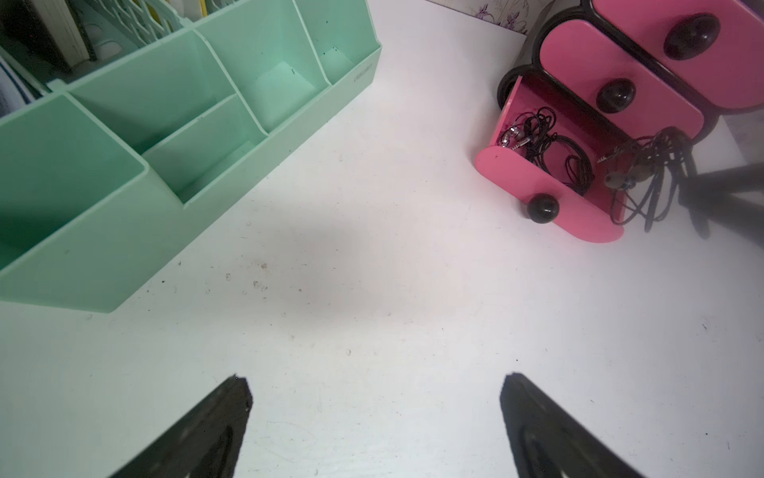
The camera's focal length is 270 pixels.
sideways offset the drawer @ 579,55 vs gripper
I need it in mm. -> 204 millimetres to the right.
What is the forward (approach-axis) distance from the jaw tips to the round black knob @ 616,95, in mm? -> Around 233 millimetres.
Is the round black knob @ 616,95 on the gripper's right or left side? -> Right.
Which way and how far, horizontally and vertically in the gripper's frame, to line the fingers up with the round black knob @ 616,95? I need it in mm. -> 238 millimetres to the right, 85 millimetres up.
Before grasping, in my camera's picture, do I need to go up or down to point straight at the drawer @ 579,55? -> Up.
